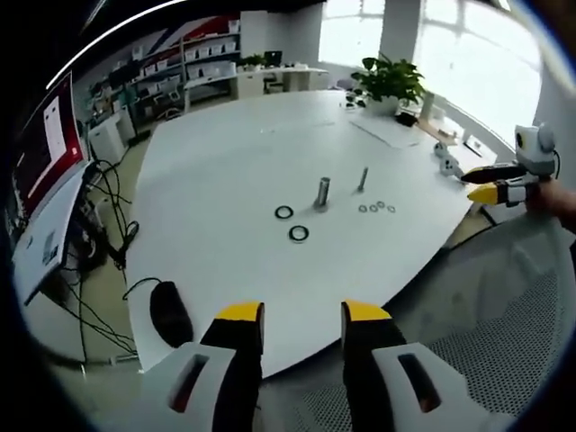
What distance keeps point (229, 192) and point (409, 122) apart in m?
0.94

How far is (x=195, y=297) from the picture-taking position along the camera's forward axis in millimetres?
246

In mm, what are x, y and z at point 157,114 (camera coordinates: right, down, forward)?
(-3368, -2484, 3081)

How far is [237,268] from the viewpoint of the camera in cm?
28.5

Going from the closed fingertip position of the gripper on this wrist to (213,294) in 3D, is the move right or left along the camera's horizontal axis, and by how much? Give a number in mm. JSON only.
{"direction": "left", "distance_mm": 128}

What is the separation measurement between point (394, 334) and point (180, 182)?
520mm

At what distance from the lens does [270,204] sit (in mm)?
376

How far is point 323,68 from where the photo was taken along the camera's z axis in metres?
3.18

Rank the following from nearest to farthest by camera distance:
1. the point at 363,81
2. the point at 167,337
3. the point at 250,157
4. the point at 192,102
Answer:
1. the point at 167,337
2. the point at 250,157
3. the point at 363,81
4. the point at 192,102

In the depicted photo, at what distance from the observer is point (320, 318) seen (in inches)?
9.48

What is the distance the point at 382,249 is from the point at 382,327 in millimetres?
269

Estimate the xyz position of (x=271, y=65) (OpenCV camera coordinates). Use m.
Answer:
(-0.524, -2.867, 2.671)

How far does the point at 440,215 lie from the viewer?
0.38 meters

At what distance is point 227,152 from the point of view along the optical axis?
1.670 feet

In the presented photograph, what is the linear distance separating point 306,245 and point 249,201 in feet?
0.50

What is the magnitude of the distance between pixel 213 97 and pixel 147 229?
4.96 meters

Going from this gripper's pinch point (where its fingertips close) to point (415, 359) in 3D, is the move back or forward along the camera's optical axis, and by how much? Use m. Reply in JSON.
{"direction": "back", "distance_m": 0.078}

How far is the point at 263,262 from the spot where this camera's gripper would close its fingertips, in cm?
18.1

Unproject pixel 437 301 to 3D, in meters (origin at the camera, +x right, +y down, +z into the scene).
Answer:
(0.243, 0.145, 0.246)

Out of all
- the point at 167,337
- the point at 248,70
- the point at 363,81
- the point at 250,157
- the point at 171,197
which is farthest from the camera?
the point at 248,70

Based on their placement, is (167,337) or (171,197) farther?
(171,197)

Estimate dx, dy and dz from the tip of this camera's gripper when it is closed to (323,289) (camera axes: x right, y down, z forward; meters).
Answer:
(0.038, 0.054, 0.145)

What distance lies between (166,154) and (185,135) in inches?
5.62

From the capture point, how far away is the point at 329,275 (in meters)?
0.28

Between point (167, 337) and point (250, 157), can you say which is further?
point (250, 157)

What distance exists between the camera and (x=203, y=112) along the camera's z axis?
81.5 cm

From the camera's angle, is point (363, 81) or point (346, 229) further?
point (363, 81)
